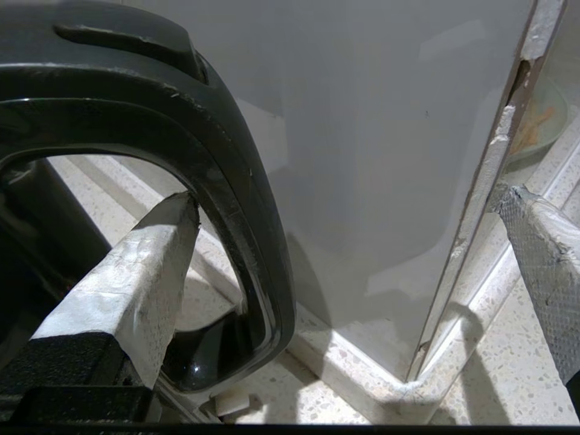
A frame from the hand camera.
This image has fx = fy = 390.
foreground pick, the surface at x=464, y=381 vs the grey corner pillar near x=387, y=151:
The grey corner pillar near x=387, y=151.
